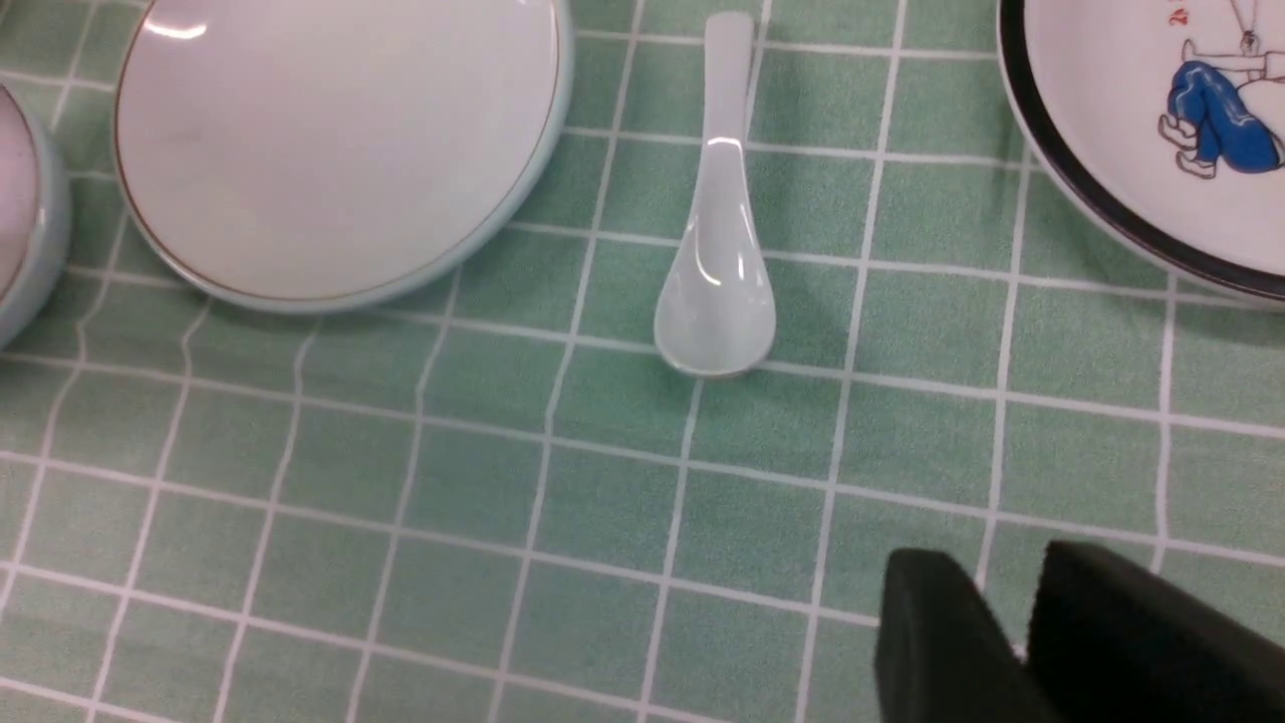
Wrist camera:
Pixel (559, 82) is 17 mm above the tabletop.
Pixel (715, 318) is 21 mm above the tabletop.
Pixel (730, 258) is 15 mm above the tabletop.
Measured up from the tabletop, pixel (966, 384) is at 0 mm.
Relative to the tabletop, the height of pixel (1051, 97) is 16 mm.
